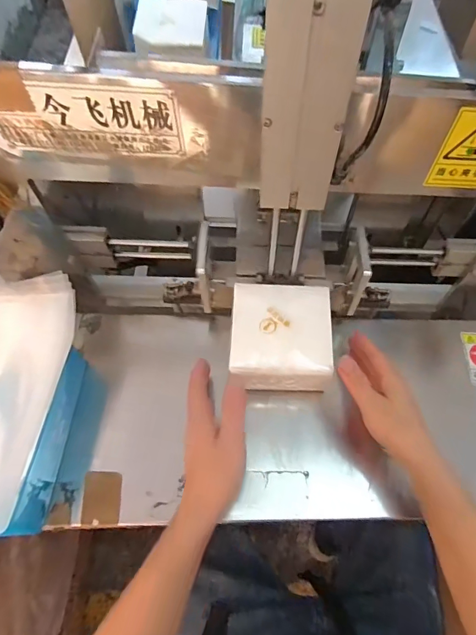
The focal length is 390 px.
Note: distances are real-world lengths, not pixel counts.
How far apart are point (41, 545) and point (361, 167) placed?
80.4 centimetres

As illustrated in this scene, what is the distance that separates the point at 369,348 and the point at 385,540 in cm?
35.3

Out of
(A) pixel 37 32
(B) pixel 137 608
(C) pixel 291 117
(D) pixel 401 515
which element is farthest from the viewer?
(A) pixel 37 32

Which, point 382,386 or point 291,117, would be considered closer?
point 291,117

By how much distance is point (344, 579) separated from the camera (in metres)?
0.56

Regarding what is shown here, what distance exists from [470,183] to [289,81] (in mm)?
213

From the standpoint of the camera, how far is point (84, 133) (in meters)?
0.35

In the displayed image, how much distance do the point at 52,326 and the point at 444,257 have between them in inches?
18.40

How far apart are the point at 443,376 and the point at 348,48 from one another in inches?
22.79

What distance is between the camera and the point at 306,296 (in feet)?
1.56

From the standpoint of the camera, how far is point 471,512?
0.34m

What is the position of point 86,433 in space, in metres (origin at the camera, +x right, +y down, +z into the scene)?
(-0.186, 0.146, 0.511)

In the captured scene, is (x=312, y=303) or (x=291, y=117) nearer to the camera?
(x=291, y=117)

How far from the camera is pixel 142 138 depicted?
0.35 metres

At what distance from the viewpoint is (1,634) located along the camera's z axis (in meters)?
0.51

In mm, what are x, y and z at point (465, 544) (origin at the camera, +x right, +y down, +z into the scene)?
(210, 209, 331)

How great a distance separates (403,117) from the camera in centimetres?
64.0

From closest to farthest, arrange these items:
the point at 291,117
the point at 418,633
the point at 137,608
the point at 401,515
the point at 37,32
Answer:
the point at 291,117 < the point at 137,608 < the point at 401,515 < the point at 418,633 < the point at 37,32

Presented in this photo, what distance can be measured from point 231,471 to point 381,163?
0.59 metres

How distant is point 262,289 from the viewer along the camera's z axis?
1.570ft

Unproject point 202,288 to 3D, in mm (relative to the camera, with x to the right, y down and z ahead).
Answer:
(-39, -33, 475)

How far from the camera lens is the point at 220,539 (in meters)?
0.57

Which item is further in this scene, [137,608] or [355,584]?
[355,584]
